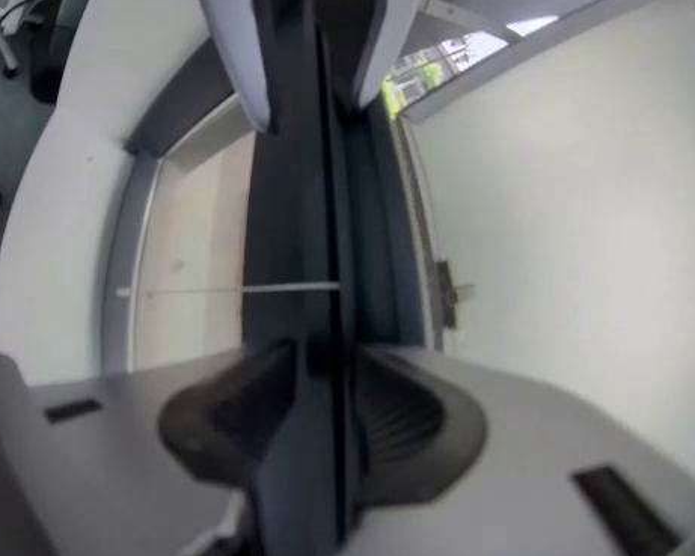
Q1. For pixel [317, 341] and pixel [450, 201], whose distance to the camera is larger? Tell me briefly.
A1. Pixel [450, 201] is further.

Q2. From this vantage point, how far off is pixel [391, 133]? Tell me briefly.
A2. Close to 0.120 m.

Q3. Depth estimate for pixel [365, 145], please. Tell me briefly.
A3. Estimated at 0.124 m.

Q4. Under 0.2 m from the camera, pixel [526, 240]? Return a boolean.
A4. false

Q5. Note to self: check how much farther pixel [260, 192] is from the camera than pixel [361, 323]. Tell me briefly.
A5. Just about 0.036 m.

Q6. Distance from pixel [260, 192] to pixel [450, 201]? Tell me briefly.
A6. Somewhere around 0.369 m.

